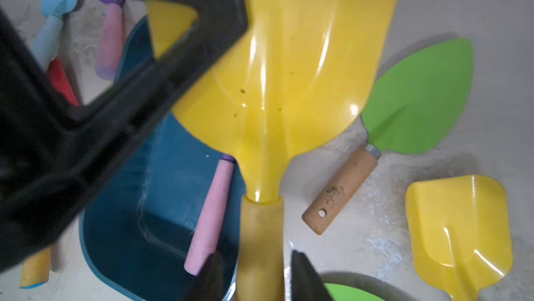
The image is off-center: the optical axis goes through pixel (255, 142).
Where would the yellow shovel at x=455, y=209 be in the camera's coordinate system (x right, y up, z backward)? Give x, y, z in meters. (0.165, -0.053, -0.182)
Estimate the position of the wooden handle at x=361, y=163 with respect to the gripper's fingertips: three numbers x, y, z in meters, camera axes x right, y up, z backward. (0.095, 0.031, -0.104)
